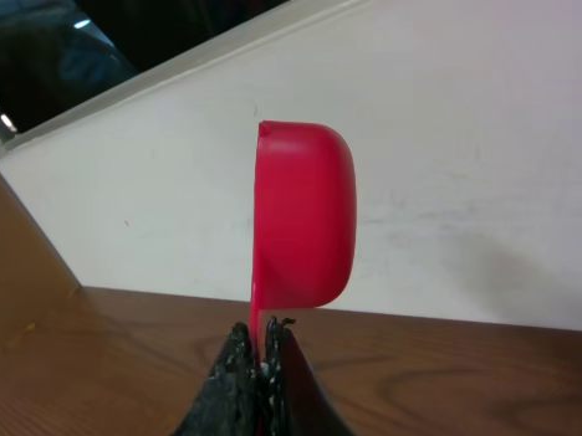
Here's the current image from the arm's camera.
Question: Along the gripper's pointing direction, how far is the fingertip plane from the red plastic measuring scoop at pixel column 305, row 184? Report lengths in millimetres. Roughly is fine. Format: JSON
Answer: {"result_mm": 18}

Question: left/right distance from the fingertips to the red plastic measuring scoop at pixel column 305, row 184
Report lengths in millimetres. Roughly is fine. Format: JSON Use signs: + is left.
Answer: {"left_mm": -13}

